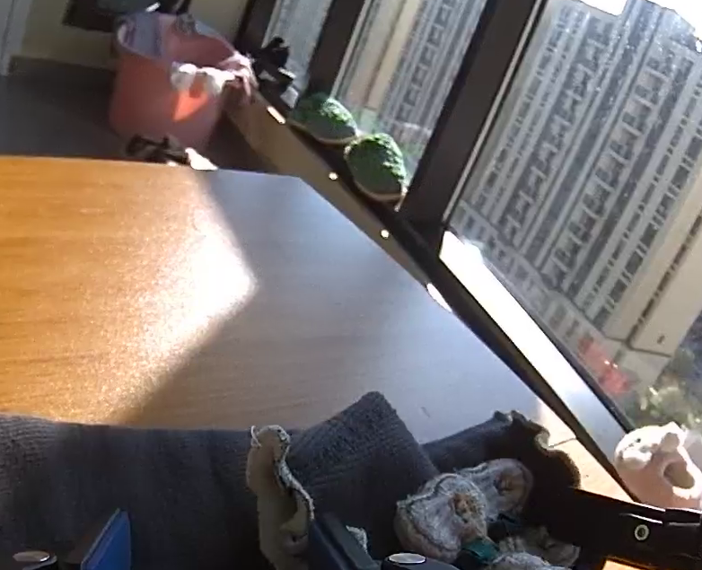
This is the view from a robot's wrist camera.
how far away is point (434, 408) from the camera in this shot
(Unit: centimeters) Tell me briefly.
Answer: Point (434, 408) has a depth from the camera of 28.9 cm.
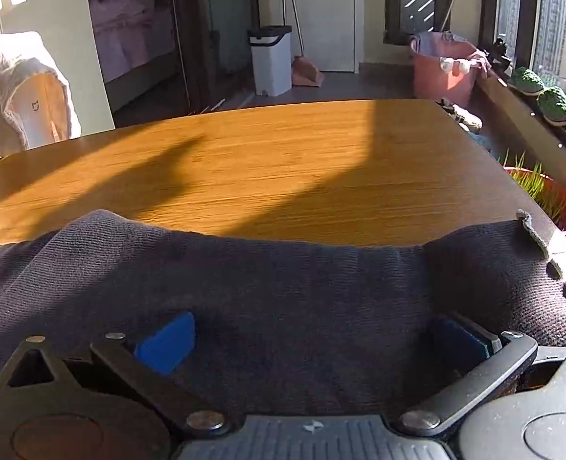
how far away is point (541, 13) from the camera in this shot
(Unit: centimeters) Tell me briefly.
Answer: Point (541, 13) has a depth from the camera of 117.2 cm.
